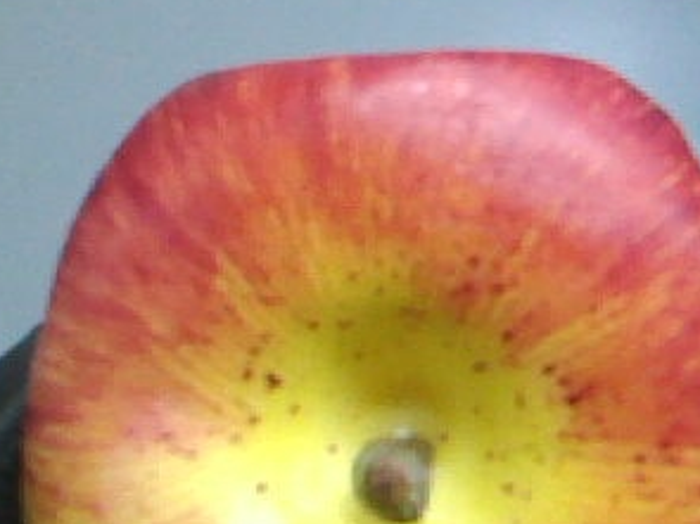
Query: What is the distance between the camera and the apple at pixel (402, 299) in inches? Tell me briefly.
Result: Looks like 4.4 inches.
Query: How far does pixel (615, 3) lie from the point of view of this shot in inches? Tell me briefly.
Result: 54.9 inches, roughly.
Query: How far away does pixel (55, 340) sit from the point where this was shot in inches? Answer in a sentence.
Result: Pixel (55, 340) sits about 4.3 inches away.
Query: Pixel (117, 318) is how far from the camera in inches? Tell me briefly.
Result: Maybe 4.3 inches.
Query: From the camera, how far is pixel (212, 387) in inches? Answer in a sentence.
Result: Pixel (212, 387) sits about 4.3 inches away.
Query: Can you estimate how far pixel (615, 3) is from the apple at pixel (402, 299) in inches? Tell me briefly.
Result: About 53.5 inches apart.
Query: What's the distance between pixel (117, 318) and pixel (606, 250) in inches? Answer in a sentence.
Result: I get 1.8 inches.
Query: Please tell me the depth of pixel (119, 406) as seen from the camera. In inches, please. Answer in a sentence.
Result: It's 4.2 inches away.
